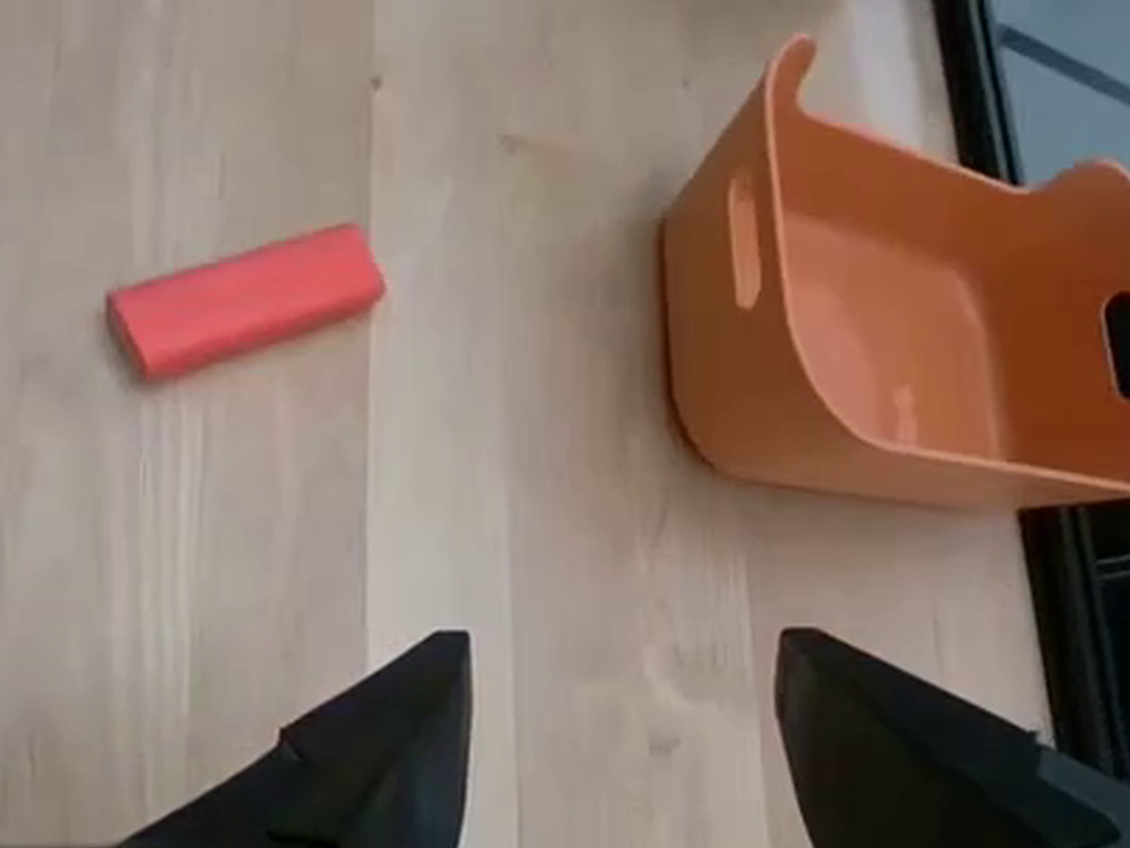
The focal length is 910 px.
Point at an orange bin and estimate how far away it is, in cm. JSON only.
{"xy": [932, 354], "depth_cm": 40.0}
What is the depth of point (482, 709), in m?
0.27
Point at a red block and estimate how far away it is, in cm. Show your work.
Position in the image: (241, 303)
Edges: (125, 340), (371, 258)
Apparent size = sqrt((371 - 125)^2 + (340 - 258)^2) = 259 px
True size ≈ 7.5 cm
Distance from the camera = focal length * true size / apparent size = 910 * 7.5 / 259 = 26.4 cm
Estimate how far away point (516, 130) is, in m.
0.33
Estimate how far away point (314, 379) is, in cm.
27.2
